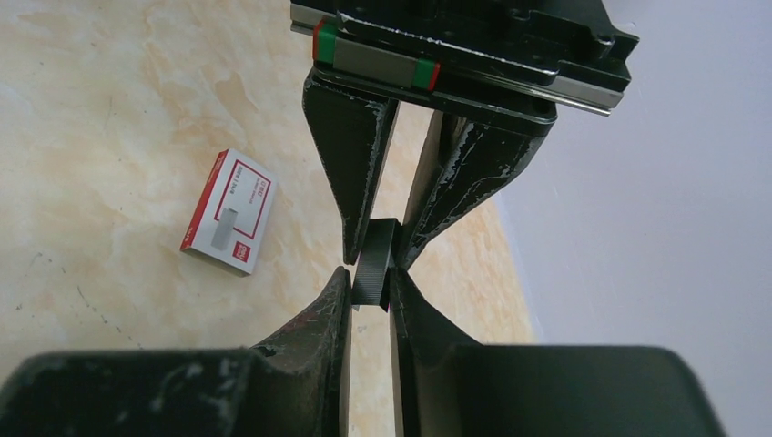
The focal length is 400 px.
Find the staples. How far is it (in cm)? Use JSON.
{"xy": [375, 264], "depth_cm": 14.5}
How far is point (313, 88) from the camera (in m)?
0.10
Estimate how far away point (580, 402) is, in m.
0.03
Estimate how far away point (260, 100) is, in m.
0.28
